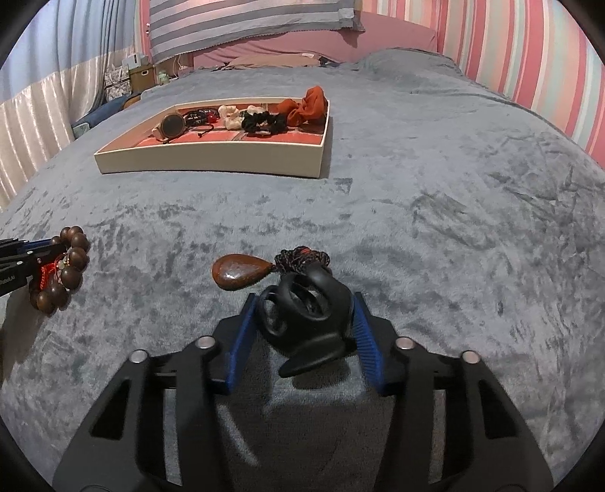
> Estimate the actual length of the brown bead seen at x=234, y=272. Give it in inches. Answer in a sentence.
Tip to tip, the brown bead seen at x=234, y=272 measures about 1.5 in.
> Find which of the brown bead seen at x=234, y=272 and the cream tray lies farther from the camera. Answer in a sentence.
Ranking the brown bead seen at x=234, y=272 and the cream tray by depth, the farther comes out as the cream tray.
